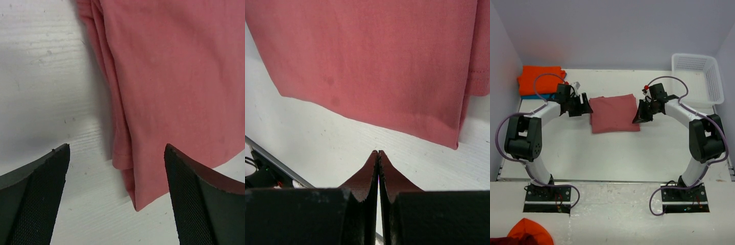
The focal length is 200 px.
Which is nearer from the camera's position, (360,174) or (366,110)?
(360,174)

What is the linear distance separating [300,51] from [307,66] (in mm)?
16

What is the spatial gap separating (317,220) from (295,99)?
319mm

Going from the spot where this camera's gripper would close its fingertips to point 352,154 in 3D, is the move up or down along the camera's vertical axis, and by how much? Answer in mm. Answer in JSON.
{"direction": "down", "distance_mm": 27}

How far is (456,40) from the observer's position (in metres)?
0.127

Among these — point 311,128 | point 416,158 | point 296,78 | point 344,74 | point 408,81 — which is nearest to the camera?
point 408,81

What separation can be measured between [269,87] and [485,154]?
0.353 m

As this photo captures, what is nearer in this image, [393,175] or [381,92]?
[393,175]

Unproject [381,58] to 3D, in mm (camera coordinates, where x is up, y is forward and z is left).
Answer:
(53, 167, -12)

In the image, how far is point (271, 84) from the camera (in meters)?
0.357

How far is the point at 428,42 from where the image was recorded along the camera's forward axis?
0.139m

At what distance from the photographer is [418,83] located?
0.158 m

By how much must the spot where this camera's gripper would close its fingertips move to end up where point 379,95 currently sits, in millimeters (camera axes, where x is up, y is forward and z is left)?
(45, 36, -3)

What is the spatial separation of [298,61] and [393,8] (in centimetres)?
12.9

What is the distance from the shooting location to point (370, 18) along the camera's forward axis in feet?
0.517

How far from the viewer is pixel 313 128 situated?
0.333 metres

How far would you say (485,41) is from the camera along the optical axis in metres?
0.120

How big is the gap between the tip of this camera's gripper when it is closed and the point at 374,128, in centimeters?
9.3

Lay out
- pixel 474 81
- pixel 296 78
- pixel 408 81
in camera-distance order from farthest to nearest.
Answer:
pixel 296 78, pixel 408 81, pixel 474 81

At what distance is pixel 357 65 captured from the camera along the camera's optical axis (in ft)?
0.604

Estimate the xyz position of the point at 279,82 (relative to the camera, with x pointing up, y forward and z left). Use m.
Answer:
(0.053, 0.272, 0.115)

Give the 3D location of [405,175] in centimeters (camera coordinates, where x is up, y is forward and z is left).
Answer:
(-6.5, 24.5, -4.7)

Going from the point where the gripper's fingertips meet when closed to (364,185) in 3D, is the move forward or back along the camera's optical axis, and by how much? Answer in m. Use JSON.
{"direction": "back", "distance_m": 0.064}

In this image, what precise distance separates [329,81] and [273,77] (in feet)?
0.353

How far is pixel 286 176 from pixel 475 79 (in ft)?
1.633

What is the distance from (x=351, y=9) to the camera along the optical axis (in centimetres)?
16.4

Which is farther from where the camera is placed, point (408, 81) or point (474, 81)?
point (408, 81)
